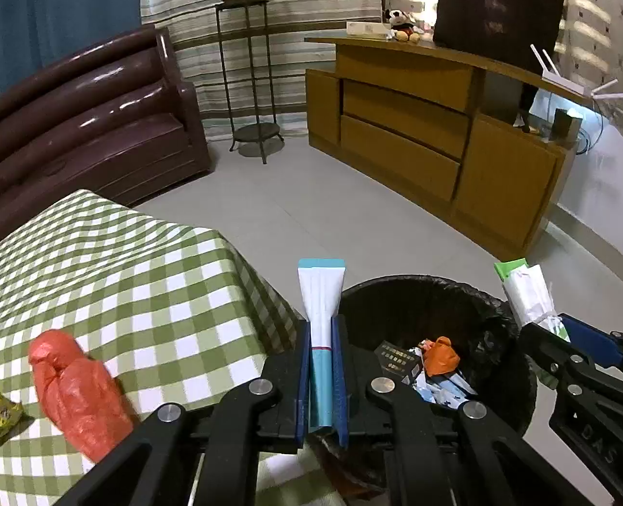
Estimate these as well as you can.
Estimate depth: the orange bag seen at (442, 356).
29.0 centimeters
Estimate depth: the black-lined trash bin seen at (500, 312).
25.2 centimeters
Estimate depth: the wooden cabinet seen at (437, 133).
95.6 centimeters
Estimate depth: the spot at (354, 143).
138.0 centimeters
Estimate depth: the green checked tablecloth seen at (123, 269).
21.2 centimeters
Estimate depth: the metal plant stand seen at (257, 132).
157.0 centimeters
